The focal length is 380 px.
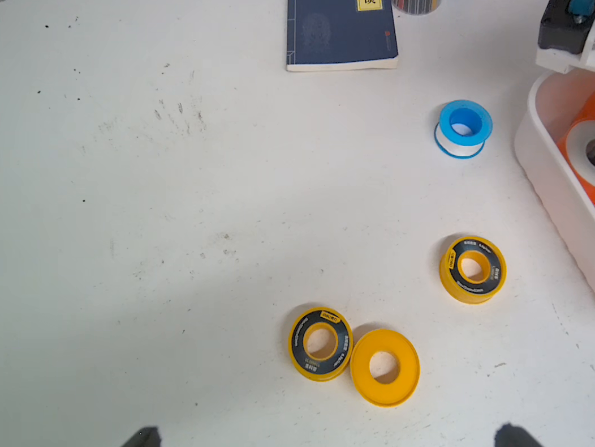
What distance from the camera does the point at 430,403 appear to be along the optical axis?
0.298 metres

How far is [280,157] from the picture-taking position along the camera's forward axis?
1.329 ft

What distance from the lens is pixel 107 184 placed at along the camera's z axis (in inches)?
16.31

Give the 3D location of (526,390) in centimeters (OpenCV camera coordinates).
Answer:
(18.9, 12.9, 29.1)

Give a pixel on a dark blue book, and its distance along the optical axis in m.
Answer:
[339, 14], 0.465 m

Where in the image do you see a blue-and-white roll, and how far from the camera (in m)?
(463, 126), 0.395 m

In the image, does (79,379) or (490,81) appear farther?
(490,81)

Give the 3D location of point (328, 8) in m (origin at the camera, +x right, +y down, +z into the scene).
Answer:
(0.041, -0.246, 0.470)

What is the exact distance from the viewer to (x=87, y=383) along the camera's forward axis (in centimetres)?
33.8

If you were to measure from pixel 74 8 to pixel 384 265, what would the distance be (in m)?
0.496

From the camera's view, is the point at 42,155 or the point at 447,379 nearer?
the point at 447,379

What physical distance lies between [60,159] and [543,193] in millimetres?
492

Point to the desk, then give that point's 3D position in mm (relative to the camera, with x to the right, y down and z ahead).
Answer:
(97, 248), at (-187, 23, 387)

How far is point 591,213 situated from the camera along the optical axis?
27.5cm

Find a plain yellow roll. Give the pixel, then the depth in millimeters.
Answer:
(384,366), 312 millimeters

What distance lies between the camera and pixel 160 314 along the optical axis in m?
0.355

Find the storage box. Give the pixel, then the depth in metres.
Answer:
[563, 231], 0.326 metres

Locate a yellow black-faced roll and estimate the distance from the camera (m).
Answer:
[319,342], 0.322 m

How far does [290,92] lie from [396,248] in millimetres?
209

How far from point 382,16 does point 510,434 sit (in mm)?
468

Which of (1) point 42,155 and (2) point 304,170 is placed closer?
(2) point 304,170

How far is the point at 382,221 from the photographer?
36.4 centimetres

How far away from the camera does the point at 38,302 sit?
14.65 inches
